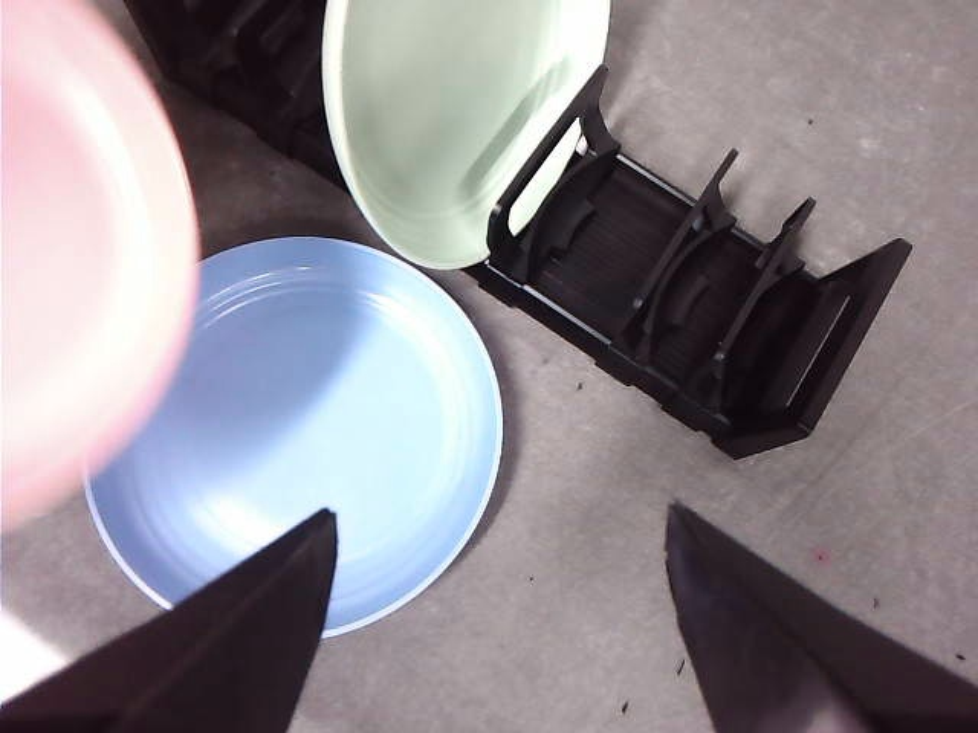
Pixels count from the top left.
Which way, and how far, should the hand shift sideways to be centered on the pink plate seen at (x=77, y=260)? (Unit: inches) Use a full sentence.
Answer:
Seen from the wrist camera, the pink plate seen at (x=77, y=260) is offset from the fingertips by 6.1 inches to the left.
up or down in the cam view to aim at the pink plate seen at (x=77, y=260)
Use a full sentence.
Answer:
To point straight at the pink plate seen at (x=77, y=260), the robot's hand shifts in its camera picture up.
Let me know the depth of the blue plate seen at (x=306, y=413). (Unit: inches) Use a full sentence.
Answer:
Looking through the camera, the blue plate seen at (x=306, y=413) is about 14.3 inches away.
how much further does the gripper need to advance to be level with the pink plate seen at (x=77, y=260)
(Unit: inches) Use a full sentence.
Answer:
The forward distance from the fingertips along the gripper's pointing direction to the pink plate seen at (x=77, y=260) is 5.6 inches.
How distant is the green plate seen at (x=453, y=116) from the gripper fingertips? (Unit: inches) Use a full sentence.
Answer:
The distance from the fingertips to the green plate seen at (x=453, y=116) is 10.8 inches.
Lateral shift needed to align the end effector with the blue plate seen at (x=306, y=413)? (Unit: inches) Use a full sentence.
Answer:
The side-to-side move that centers the gripper on the blue plate seen at (x=306, y=413) is 4.1 inches to the left.
